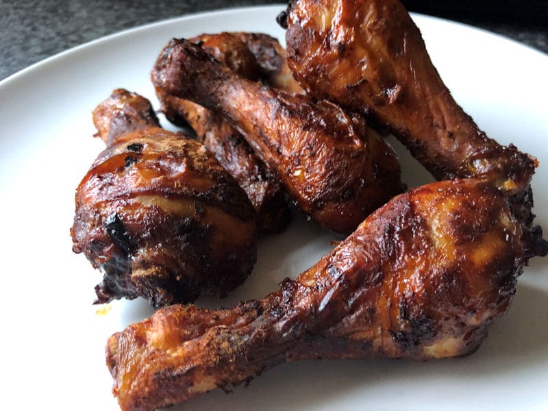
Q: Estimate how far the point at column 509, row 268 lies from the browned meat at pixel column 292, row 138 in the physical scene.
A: My estimate is 98 millimetres.
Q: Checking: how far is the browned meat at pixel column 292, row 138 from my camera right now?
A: The camera is 340 millimetres from the browned meat at pixel column 292, row 138.
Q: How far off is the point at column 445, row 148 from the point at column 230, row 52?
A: Looks like 117 millimetres.
